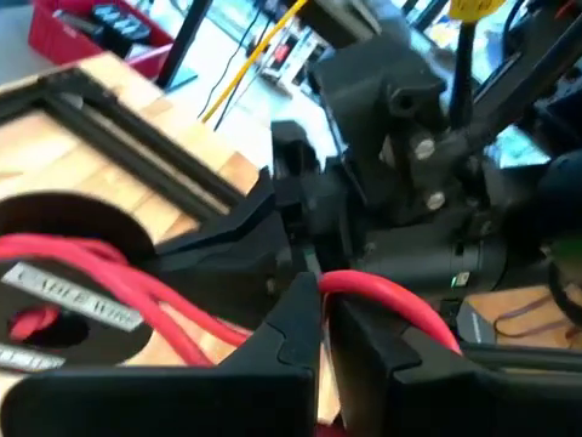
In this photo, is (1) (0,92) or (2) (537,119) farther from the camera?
(1) (0,92)

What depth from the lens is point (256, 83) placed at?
282.1cm

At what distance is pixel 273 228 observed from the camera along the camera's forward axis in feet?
0.50

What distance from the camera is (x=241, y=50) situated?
9.855ft

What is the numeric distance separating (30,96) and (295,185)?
36.8 centimetres

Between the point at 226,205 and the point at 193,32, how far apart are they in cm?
162.8

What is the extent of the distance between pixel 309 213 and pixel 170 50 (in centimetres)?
198.1

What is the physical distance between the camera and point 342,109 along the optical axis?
0.404ft

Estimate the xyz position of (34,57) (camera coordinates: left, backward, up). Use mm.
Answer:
(1109, -1651, 694)

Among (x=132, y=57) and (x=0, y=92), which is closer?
(x=0, y=92)

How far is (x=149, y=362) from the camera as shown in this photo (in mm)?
309

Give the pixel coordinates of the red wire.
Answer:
(372, 291)

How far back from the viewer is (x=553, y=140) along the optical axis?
180 mm

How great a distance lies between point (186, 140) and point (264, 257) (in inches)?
16.47

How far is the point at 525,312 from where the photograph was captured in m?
1.14

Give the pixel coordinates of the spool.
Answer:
(46,291)

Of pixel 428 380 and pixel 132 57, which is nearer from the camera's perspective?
pixel 428 380

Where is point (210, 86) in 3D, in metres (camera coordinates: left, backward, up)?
(0.490, -2.366, 0.796)

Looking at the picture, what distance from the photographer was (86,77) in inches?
17.65
